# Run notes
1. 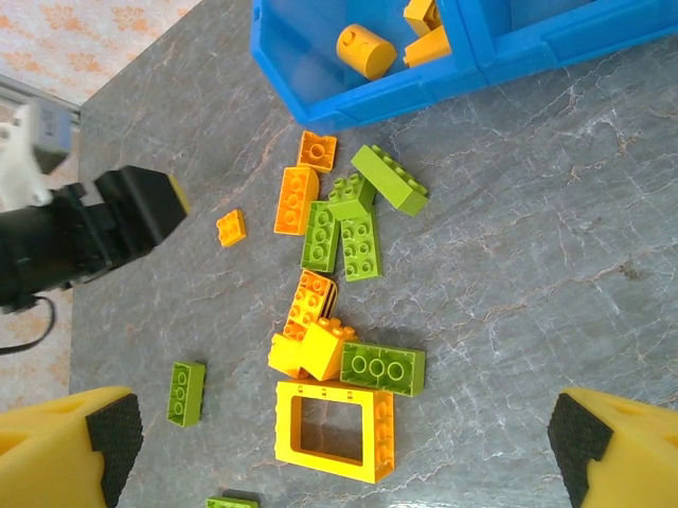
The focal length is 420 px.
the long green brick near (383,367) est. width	3.2 cm
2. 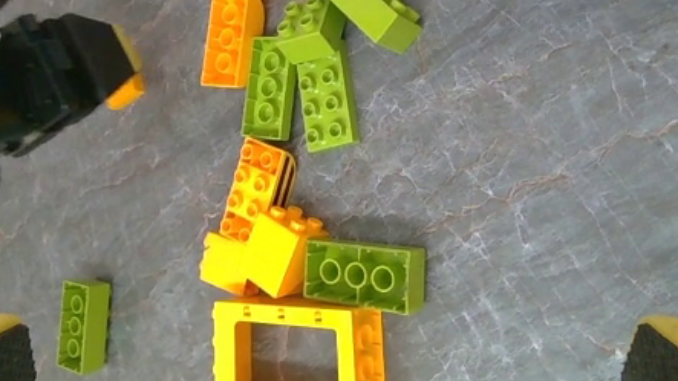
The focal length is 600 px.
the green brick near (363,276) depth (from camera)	32.4 cm
